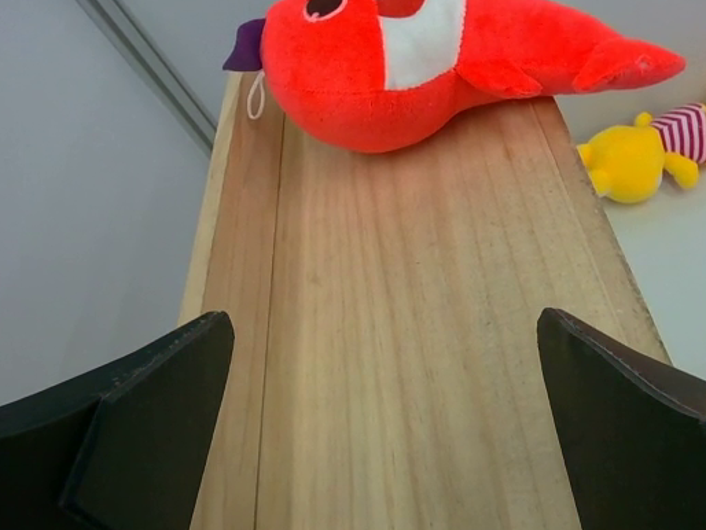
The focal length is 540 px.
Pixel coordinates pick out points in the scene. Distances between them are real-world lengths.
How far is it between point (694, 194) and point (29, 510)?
2.697 feet

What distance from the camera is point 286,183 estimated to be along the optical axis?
368mm

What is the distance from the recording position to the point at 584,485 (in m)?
0.114

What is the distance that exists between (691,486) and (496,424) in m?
0.151

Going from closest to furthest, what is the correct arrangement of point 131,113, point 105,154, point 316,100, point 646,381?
point 646,381 → point 316,100 → point 105,154 → point 131,113

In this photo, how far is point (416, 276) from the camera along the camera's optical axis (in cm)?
27.9

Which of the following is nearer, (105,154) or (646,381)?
(646,381)

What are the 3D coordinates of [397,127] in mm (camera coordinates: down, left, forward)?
(-75, -25, 291)

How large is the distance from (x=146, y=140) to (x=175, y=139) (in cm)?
5.8

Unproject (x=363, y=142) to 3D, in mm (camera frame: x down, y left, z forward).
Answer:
(-70, -6, 305)

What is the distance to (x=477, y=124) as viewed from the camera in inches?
12.91

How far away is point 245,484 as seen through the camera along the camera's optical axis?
0.786 ft

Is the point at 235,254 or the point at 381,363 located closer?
the point at 381,363

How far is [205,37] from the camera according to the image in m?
0.644

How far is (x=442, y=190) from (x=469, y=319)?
0.088m

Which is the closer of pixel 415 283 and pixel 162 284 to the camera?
pixel 415 283

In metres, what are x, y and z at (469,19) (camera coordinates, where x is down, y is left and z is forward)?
(-0.130, -0.062, 0.279)

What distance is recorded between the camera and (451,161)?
1.043 ft

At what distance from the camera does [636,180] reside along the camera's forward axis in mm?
694

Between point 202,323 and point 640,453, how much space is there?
0.099m

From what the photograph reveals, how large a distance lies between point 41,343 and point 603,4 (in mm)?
704

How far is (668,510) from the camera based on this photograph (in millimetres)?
79

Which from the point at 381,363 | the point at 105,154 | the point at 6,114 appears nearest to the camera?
the point at 381,363
